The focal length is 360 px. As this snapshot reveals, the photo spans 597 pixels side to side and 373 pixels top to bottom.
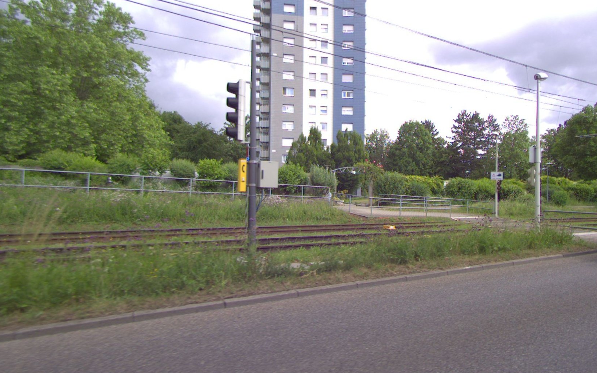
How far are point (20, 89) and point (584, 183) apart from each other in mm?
53007

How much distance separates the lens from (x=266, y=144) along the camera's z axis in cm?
7152

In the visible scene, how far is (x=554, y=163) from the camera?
7333 cm

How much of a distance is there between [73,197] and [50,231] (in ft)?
10.1

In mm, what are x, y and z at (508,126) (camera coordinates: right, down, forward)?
(40199, -11061, 66266)

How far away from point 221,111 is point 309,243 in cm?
404

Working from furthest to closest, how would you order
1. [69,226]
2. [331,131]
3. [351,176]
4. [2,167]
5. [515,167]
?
[515,167] → [331,131] → [351,176] → [2,167] → [69,226]

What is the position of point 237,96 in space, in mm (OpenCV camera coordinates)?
(-1111, -1580, 6679)

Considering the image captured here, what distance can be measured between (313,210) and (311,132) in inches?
1446

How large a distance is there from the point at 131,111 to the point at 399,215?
90.5 ft

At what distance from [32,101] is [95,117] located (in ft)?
20.3

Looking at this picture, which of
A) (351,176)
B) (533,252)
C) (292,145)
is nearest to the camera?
(533,252)

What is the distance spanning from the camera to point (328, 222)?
50.0 feet

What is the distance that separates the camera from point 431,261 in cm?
655

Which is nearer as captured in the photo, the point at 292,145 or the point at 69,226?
the point at 69,226

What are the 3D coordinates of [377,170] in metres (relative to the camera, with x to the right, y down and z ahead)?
(6.20, -1.19, 27.75)

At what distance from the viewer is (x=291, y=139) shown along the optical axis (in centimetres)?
6176

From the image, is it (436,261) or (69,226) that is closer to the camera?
(436,261)

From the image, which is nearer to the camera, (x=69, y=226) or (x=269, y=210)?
(x=69, y=226)

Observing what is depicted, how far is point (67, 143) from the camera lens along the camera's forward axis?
117ft

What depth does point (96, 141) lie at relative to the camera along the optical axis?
35990mm

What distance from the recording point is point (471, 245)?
7.55 m

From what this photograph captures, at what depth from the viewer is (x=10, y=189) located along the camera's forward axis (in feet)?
44.1
